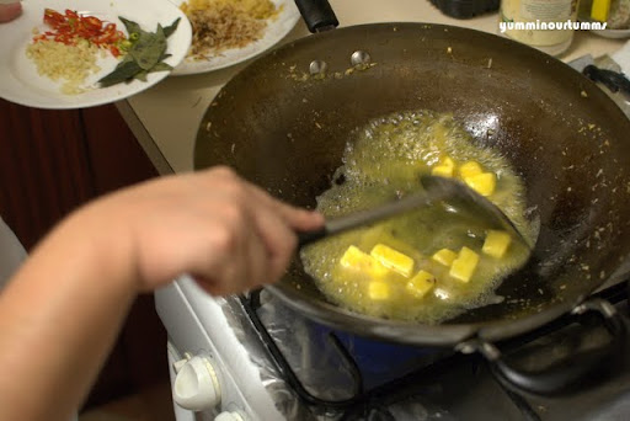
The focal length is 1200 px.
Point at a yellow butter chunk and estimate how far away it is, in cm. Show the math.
Position in the image: (362, 262)
Edges: (343, 254), (386, 272)
Size in the image = √((386 - 343)² + (272 - 254)²) = 47 px
Physical size ≈ 3.6 cm
Depth = focal length · physical size / size in the image = 1200 · 3.6 / 47 = 91.9 cm
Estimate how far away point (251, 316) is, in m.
0.932
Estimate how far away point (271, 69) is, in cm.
102.7
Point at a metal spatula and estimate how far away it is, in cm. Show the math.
Position in the image: (416, 202)
Edges: (298, 234), (497, 207)
Size in the image = √((497 - 298)² + (234 - 207)²) = 201 px
Physical size ≈ 15.6 cm
Depth = focal length · physical size / size in the image = 1200 · 15.6 / 201 = 93.1 cm
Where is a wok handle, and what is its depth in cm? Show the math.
Position in the image: (571, 364)
Edges: (503, 384), (625, 335)
Size in the image = √((625 - 503)² + (384 - 335)²) = 131 px
Physical size ≈ 9.0 cm
Depth = focal length · physical size / size in the image = 1200 · 9.0 / 131 = 82.4 cm
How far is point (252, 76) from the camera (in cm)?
101.3
